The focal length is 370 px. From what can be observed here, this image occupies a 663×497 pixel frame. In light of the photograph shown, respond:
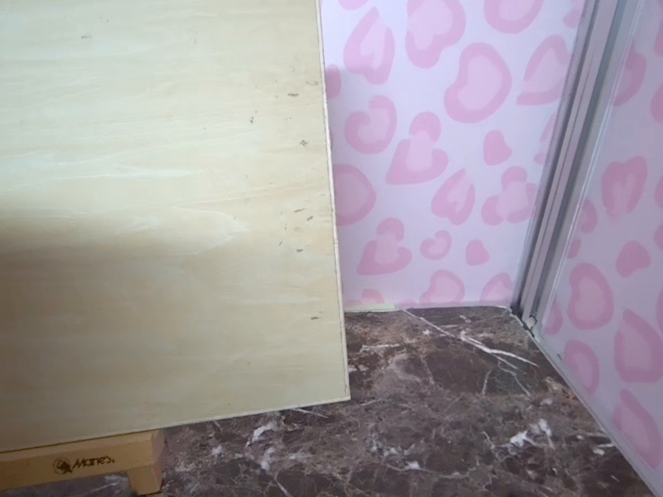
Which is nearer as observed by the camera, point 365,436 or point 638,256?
point 365,436

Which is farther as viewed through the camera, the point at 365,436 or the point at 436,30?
the point at 436,30

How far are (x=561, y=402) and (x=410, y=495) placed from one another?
17.7 cm

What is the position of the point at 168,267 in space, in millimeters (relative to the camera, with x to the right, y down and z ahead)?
(-116, 13, 256)

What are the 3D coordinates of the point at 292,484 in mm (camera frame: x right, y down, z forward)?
(-30, 170, 276)

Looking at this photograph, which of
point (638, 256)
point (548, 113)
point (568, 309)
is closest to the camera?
point (638, 256)

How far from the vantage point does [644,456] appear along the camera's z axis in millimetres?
358

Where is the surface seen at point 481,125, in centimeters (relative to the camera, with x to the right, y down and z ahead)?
(16.8, -12.9, 43.0)

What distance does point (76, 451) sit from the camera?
0.23m

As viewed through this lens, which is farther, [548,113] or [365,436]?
[548,113]

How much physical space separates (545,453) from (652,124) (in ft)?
0.96

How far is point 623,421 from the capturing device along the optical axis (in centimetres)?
38.2

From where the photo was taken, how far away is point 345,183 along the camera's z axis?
17.60 inches

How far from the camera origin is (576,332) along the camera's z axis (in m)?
0.45

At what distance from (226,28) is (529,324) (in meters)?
0.48

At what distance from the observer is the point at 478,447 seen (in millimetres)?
306

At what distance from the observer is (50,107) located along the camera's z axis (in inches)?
9.39

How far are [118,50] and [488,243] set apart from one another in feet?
1.43

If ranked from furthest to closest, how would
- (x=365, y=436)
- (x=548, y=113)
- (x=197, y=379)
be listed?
(x=548, y=113)
(x=365, y=436)
(x=197, y=379)

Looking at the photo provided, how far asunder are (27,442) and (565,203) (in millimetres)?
553

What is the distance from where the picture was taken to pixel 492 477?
28.4 centimetres

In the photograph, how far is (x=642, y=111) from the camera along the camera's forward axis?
0.36 m

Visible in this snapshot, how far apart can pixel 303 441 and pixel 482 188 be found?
33.6 centimetres
